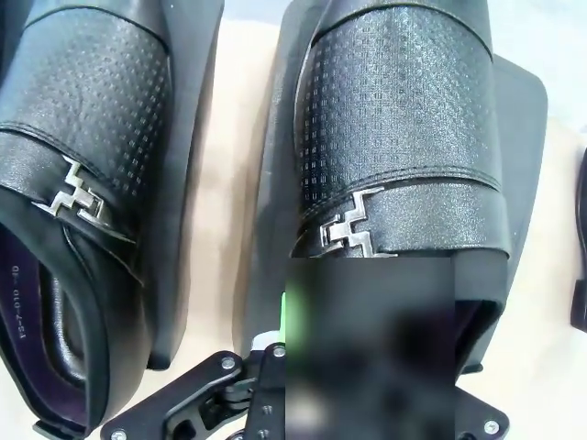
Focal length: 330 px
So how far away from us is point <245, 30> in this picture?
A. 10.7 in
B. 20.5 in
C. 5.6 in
A
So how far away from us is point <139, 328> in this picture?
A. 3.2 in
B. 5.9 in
B
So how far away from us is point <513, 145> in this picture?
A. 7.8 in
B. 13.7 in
A
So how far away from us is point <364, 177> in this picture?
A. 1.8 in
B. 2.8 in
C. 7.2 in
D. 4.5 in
D
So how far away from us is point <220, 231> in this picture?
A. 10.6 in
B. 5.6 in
A
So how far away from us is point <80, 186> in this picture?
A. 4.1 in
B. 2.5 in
A
